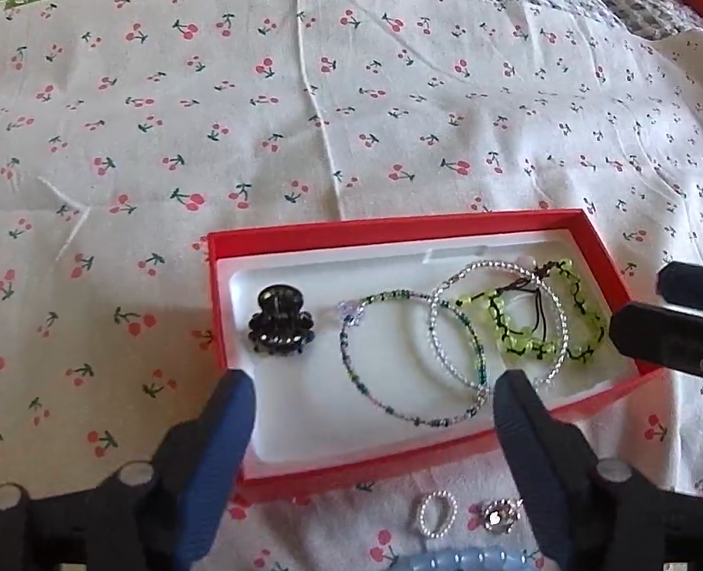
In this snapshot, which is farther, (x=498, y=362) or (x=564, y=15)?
(x=564, y=15)

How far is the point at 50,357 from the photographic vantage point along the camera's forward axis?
0.567 ft

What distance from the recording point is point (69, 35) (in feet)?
0.837

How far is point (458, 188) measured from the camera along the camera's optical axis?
0.877 feet

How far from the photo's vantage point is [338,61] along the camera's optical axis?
0.317 meters

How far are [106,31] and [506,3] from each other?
33.6cm

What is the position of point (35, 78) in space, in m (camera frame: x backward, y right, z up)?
(-0.251, -0.222, 0.139)

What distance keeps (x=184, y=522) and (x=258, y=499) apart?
103 mm

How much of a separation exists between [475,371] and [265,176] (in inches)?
6.02

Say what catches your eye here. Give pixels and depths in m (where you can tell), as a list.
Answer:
- round earring (499, 517): 0.186 m
- red box (230, 268): 0.178 m
- clear-beaded bracelet (443, 345)
- small pearl ring (434, 514)
- yellow-green bracelet (576, 315)
- thin green-beaded bracelet (360, 384)

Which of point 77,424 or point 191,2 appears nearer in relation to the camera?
point 77,424

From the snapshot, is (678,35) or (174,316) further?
(678,35)

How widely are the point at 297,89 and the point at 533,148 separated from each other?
0.545 feet

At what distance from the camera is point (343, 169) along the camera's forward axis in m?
0.262

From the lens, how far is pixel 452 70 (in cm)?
34.3

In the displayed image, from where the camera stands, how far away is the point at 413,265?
199 millimetres

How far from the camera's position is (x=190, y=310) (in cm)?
20.7

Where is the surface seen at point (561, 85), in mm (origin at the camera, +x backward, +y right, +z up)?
(-366, 187, 177)
